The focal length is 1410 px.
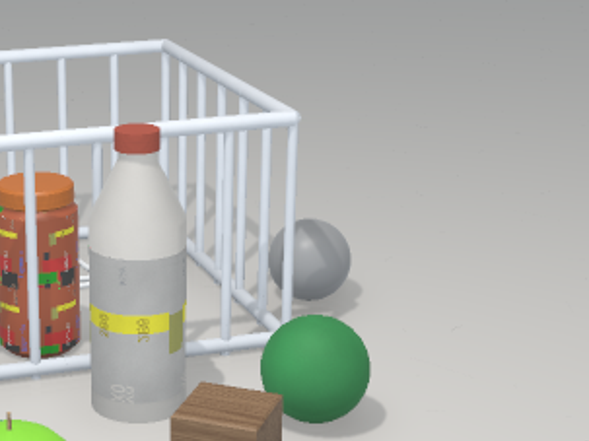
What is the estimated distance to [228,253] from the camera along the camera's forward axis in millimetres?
1025

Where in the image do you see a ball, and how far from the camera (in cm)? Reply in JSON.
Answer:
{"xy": [311, 259], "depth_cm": 112.7}

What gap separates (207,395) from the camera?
858 millimetres

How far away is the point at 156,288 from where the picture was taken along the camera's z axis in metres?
0.909

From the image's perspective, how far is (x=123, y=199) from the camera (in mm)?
898
